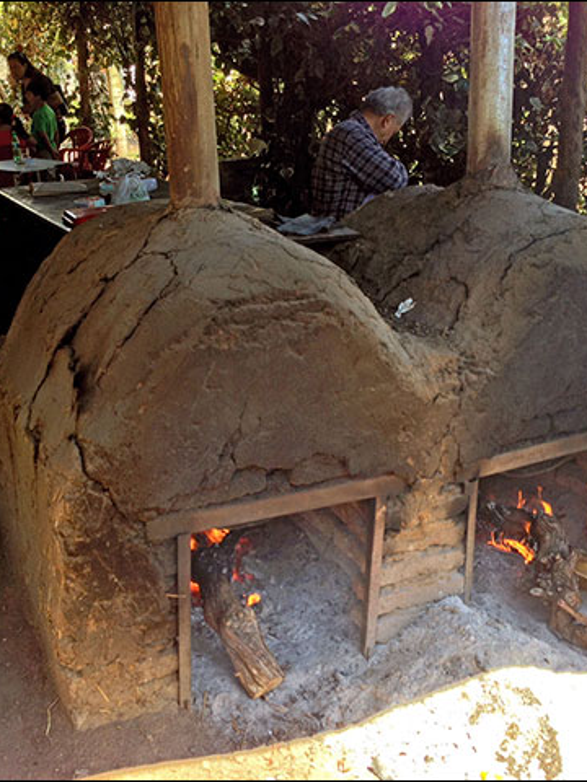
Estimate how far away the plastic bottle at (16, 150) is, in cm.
889.1
